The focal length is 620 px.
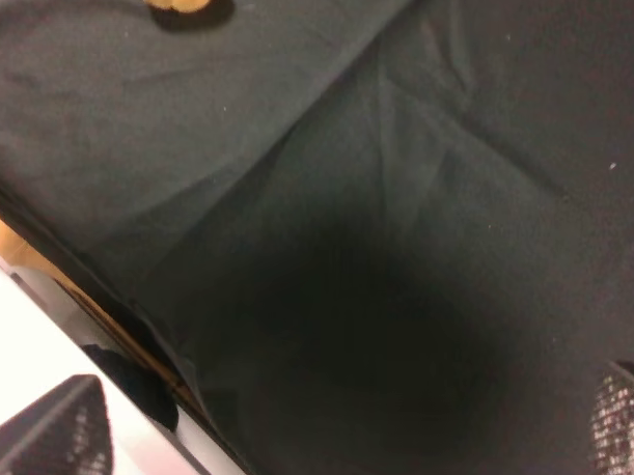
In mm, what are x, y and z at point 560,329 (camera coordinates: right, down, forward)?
(131, 49, 338)

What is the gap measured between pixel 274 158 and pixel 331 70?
7.0 cm

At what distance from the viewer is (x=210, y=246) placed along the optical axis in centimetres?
36.3

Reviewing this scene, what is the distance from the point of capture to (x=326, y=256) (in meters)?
0.358

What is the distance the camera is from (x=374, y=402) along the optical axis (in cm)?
33.1

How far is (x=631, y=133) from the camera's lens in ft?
1.225

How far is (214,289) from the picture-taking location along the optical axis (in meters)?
0.355

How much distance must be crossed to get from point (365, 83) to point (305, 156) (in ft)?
0.203

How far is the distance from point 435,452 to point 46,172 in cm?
27.8

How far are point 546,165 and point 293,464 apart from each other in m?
0.222

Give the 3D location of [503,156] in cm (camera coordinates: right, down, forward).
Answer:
(11.1, -4.8, 37.3)

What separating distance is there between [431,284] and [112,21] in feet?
0.886

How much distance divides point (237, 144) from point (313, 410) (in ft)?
0.541

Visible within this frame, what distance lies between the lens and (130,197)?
0.376m

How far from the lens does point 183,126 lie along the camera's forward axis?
391 mm

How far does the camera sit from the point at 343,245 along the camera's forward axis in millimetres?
360

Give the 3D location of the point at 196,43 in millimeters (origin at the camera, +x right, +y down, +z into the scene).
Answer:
(-78, -126, 410)

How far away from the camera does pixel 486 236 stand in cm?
35.7
